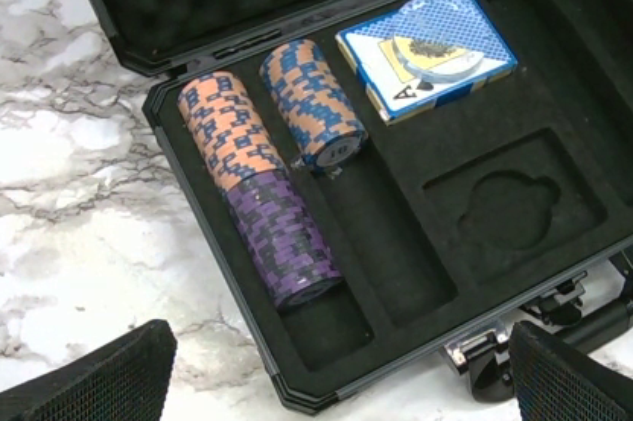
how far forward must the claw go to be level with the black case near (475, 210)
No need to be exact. 17 cm
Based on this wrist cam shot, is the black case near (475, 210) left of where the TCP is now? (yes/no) no
